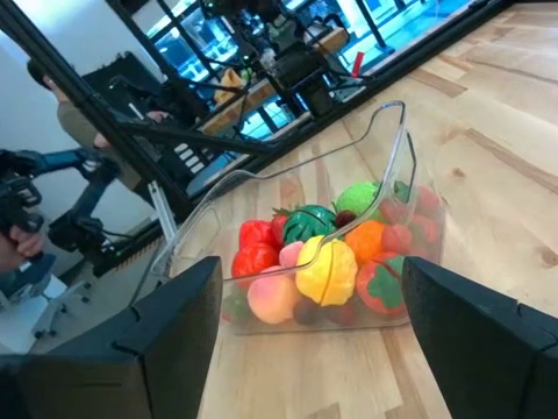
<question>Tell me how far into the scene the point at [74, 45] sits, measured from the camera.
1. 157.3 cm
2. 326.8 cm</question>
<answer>2.</answer>
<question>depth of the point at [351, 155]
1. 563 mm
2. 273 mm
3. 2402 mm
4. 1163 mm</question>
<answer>1.</answer>
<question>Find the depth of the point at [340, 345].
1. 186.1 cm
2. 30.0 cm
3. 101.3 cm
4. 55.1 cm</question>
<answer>2.</answer>
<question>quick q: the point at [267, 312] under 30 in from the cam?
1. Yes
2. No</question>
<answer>1.</answer>
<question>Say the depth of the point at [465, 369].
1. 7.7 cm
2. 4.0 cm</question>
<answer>1.</answer>
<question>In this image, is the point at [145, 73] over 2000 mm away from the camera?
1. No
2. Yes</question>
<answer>2.</answer>
